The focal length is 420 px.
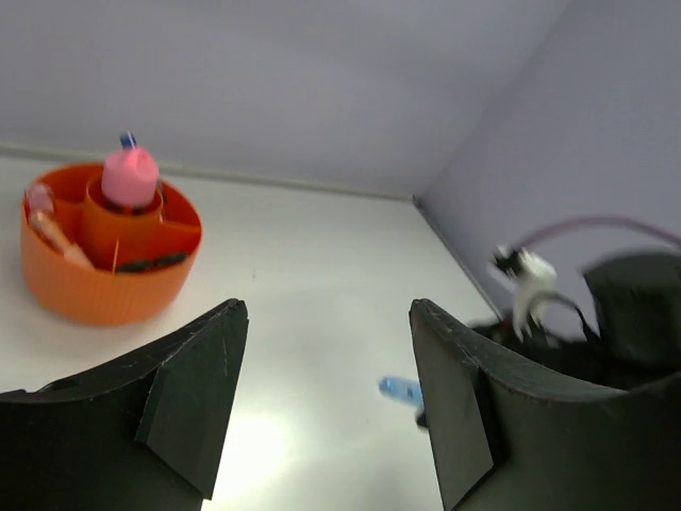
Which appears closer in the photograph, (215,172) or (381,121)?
(215,172)

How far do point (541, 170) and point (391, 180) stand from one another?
291mm

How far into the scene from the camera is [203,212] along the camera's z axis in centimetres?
57.7

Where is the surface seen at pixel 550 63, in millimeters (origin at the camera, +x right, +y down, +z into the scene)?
(382, -365, 759)

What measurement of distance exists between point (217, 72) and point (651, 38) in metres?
0.658

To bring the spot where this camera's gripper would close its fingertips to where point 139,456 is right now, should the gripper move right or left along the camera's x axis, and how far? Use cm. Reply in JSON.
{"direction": "left", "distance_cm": 3.1}

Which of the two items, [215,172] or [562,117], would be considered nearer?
[215,172]

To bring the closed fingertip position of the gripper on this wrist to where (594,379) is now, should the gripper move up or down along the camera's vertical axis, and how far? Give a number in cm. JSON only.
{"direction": "down", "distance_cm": 6.7}

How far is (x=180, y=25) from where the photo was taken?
488mm

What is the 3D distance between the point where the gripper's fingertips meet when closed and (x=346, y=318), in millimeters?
427

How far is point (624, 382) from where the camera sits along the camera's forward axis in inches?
11.02

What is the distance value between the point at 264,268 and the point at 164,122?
24.4 centimetres

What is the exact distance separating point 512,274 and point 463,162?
0.623 meters

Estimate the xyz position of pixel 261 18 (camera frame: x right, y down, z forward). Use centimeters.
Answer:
(-10.4, -30.8, 52.4)

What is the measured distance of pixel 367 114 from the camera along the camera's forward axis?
0.722 metres

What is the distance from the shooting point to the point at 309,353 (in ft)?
1.638

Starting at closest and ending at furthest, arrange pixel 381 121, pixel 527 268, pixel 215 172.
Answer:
1. pixel 527 268
2. pixel 215 172
3. pixel 381 121

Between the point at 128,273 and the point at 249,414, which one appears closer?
the point at 128,273

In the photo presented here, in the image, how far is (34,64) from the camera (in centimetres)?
45.3

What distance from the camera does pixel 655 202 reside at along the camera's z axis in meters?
0.636

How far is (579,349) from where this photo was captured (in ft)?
1.020

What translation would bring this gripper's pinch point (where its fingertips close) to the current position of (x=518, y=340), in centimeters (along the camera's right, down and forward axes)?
(14.0, 4.4, 16.7)

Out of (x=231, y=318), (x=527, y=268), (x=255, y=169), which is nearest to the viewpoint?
(x=231, y=318)

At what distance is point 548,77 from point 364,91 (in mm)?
358

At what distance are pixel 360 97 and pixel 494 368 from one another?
672 millimetres

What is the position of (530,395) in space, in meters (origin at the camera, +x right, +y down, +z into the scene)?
(0.027, 0.020, 0.060)

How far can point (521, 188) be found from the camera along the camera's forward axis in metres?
0.803
